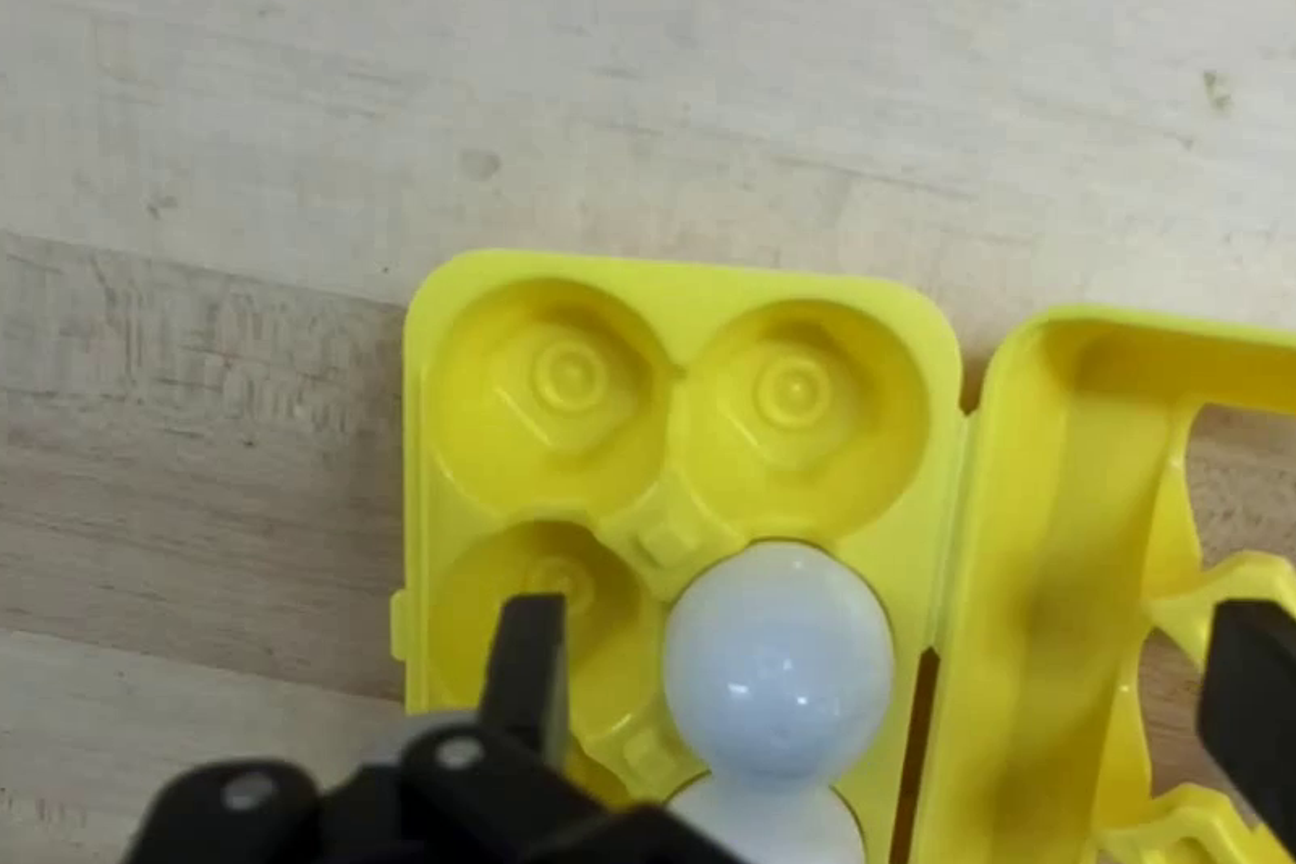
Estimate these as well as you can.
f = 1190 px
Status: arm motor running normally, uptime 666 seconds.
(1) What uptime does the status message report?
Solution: 666 seconds
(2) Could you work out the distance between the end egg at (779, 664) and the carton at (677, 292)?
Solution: 6.9 cm
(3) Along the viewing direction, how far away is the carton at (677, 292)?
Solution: 21.2 cm
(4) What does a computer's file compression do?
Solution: Makes files take up less space.
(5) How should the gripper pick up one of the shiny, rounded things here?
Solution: Gently, with a light, steady grip.
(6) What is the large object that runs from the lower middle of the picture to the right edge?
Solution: It is an open yellow egg carton.
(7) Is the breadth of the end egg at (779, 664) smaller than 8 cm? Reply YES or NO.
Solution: YES
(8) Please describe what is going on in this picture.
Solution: An open yellow egg carton sits on a pale wooden surface, with two white eggs visible in it and some empty cups. The black fingers of a gripper reach in from the bottom and right of the view.
